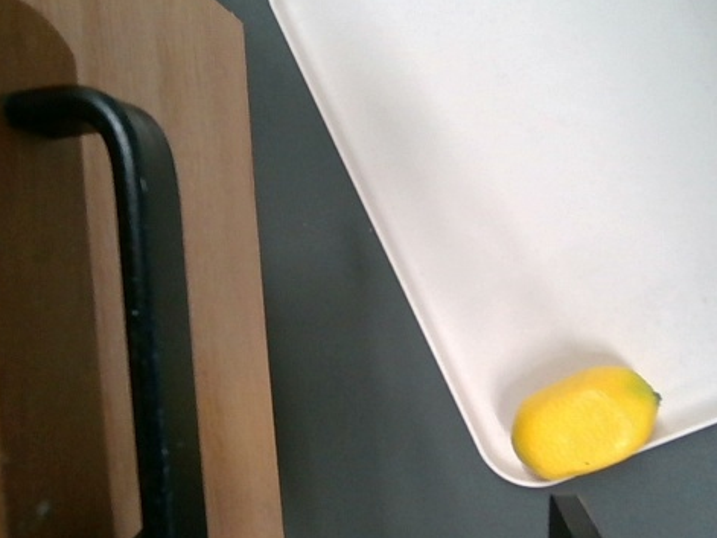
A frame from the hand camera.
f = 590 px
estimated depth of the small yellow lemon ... 30 cm.
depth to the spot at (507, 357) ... 36 cm.
